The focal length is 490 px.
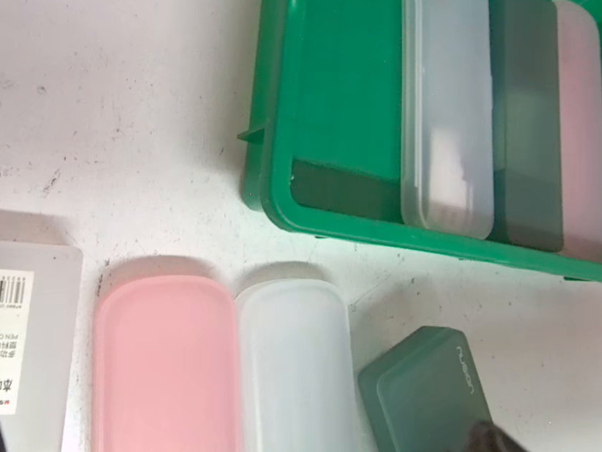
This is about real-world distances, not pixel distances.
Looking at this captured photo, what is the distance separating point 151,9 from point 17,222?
0.132 m

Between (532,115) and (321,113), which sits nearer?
(321,113)

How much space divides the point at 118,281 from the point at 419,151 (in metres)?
0.211

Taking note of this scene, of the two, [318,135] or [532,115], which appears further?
[532,115]

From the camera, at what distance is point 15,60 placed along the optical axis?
0.218 meters

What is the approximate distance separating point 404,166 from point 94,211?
0.210 m

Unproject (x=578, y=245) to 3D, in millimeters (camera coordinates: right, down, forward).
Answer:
(214, 11, 424)

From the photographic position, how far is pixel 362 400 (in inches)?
13.00

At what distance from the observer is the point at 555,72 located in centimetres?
42.0

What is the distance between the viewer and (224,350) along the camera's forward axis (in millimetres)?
265

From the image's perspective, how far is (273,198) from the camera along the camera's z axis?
232mm

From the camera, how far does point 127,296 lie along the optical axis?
0.235m

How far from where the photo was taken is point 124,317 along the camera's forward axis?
0.233m

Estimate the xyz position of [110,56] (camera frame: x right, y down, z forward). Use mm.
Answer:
(-104, -86, 245)

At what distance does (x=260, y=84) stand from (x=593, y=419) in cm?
39.9

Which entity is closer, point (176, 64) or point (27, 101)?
point (27, 101)

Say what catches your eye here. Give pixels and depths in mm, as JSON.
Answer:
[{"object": "dark green pencil case", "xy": [420, 424], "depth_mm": 312}]

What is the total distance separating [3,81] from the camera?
8.47 inches
